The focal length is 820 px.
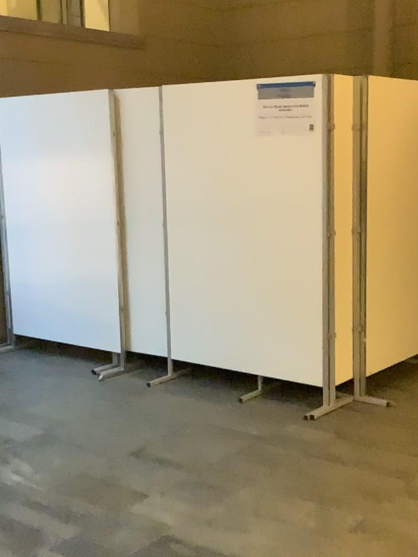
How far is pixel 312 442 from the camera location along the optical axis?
4.27 m

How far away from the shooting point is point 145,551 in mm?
3174

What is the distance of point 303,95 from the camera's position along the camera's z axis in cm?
462

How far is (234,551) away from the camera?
314cm

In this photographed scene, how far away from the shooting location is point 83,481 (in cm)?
386

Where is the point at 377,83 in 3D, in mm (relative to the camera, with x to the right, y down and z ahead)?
(970, -1125, 4675)

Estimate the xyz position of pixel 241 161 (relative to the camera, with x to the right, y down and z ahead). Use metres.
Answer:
(0.20, -0.71, 4.92)

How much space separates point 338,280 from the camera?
4678 millimetres

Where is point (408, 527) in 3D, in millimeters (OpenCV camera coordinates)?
(796, 996, 3251)

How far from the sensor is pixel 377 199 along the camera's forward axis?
4.81 metres

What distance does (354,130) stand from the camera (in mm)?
4613

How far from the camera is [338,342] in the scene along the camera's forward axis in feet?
15.6
